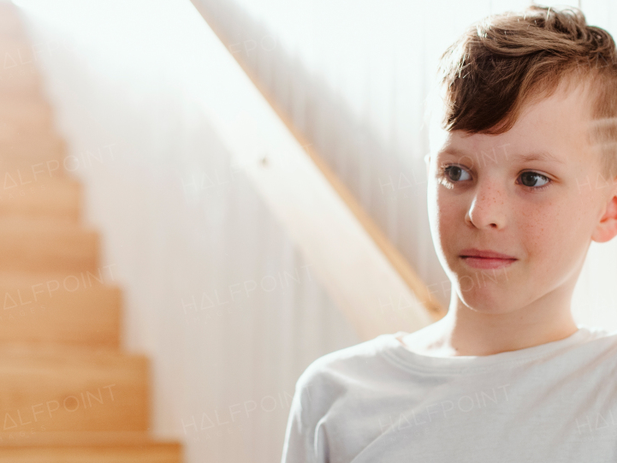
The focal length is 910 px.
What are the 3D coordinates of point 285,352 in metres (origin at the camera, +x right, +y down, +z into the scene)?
(-0.03, 0.18, 1.34)

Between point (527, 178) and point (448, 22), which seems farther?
point (448, 22)

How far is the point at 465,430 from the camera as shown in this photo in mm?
794

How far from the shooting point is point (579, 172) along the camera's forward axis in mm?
771

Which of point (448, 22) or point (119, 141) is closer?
point (448, 22)

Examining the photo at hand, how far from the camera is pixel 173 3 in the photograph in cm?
186

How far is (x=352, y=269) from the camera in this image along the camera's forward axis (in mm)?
1168

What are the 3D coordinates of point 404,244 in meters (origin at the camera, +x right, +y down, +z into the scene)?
(0.13, 0.02, 1.23)

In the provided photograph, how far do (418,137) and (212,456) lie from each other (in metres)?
0.67

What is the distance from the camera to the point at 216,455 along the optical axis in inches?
59.8

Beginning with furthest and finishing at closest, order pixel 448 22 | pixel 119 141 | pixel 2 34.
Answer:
pixel 2 34 → pixel 119 141 → pixel 448 22

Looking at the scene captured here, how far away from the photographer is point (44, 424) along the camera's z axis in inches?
70.2

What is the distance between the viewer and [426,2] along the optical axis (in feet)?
4.18

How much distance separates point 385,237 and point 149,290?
0.84 m

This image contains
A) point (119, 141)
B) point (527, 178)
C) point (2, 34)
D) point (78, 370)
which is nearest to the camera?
point (527, 178)

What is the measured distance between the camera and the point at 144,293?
6.62ft

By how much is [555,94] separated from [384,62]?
601mm

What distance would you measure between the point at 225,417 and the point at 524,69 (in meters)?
0.92

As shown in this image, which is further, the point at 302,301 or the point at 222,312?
the point at 222,312

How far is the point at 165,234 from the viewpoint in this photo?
1904 mm

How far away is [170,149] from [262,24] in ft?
1.04

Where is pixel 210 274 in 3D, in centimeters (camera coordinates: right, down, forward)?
(-17, 8, 165)

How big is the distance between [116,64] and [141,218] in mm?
515
